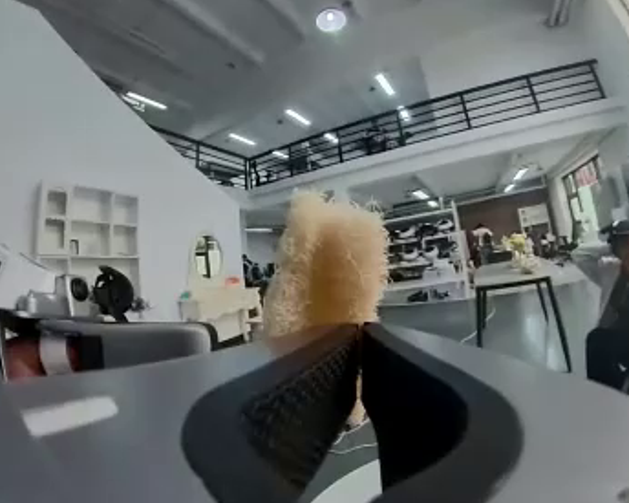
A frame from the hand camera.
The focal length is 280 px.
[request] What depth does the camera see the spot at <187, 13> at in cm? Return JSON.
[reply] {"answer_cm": 320}
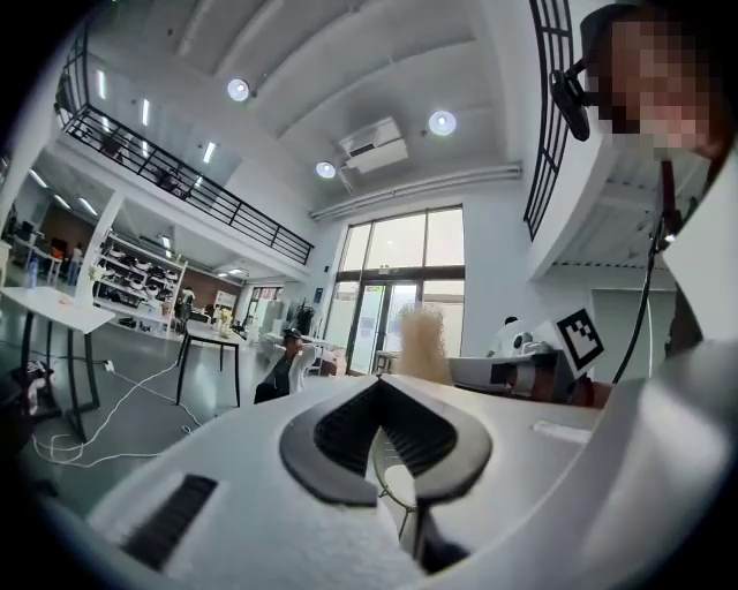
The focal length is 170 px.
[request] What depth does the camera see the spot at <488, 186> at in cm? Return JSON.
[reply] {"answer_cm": 315}
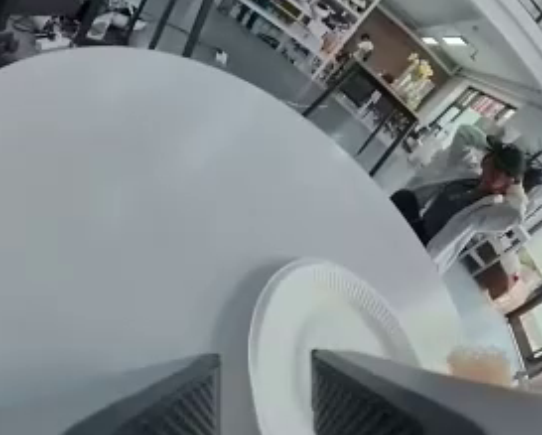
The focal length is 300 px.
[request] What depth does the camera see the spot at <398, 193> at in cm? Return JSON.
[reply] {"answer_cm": 147}
